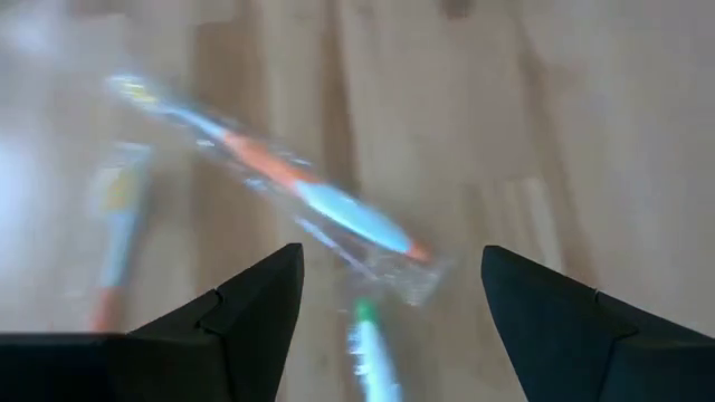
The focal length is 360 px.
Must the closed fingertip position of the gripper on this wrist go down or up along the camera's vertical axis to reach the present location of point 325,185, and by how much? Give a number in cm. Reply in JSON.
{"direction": "up", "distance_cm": 2.8}

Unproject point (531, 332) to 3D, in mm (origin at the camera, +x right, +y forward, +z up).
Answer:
(39, 81, -29)

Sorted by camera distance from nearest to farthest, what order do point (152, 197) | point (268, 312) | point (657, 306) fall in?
point (268, 312), point (657, 306), point (152, 197)

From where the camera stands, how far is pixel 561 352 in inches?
2.80

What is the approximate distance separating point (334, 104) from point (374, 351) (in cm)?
12.2

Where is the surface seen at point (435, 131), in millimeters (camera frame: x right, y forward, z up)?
(38, 182, 37)

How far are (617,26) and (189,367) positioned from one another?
9.34 inches

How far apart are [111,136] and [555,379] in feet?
0.746

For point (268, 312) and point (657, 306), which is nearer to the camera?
point (268, 312)

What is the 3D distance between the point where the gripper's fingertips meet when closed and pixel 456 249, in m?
0.068

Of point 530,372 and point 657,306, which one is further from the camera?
point 657,306

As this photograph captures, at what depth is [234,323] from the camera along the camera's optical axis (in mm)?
62

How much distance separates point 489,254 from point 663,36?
6.84 inches

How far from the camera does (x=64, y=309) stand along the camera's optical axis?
178 millimetres

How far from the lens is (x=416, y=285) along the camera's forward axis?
16.6cm

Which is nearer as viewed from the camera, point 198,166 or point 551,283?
point 551,283

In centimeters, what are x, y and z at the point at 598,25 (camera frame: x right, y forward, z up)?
(12.4, 18.6, 9.3)

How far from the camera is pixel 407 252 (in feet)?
0.557

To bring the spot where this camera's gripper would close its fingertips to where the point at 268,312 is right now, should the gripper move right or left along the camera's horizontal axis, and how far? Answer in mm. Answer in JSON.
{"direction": "left", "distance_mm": 30}

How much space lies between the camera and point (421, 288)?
0.544 feet

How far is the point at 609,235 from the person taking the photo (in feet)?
0.537

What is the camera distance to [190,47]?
0.205 m

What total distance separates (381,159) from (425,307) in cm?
7.4

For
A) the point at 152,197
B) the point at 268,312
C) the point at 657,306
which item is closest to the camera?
the point at 268,312

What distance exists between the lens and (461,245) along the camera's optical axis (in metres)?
0.168

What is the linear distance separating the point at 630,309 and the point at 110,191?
222 millimetres

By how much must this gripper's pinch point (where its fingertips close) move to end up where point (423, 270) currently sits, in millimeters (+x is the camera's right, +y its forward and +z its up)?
(19, 58, -12)
